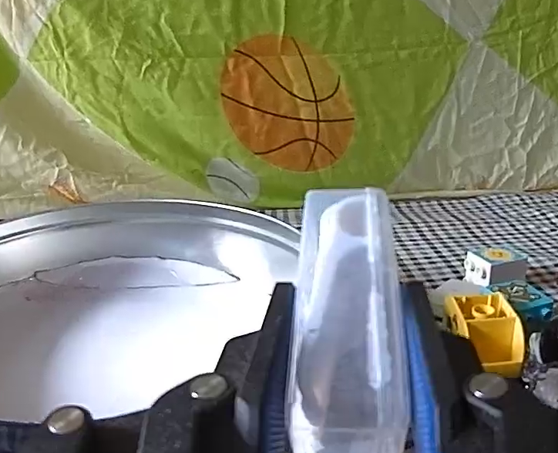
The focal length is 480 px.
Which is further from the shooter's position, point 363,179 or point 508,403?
point 363,179

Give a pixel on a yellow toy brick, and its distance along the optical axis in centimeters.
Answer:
(489,330), 22.5 centimeters

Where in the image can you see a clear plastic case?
[351,345]

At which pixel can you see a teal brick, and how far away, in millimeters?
(532,299), 261 millimeters

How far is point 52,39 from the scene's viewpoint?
1.530 feet

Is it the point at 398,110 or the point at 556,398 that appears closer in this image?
the point at 556,398

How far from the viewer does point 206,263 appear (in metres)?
0.372

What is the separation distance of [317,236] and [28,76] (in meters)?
0.508

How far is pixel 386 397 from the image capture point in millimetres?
94

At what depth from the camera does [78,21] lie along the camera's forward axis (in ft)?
1.507

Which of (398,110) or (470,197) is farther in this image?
(470,197)

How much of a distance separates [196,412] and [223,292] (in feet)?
0.901

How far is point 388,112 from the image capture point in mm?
540

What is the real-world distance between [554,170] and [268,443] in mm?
656

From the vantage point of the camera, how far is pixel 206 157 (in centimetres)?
54.4

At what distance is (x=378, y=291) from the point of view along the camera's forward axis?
0.113 meters

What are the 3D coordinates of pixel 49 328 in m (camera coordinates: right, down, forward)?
(-0.160, 0.073, 0.296)

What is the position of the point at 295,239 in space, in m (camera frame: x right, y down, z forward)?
(0.010, 0.008, 0.294)

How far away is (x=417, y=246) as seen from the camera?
17.70 inches

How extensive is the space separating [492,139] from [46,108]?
56.6 centimetres
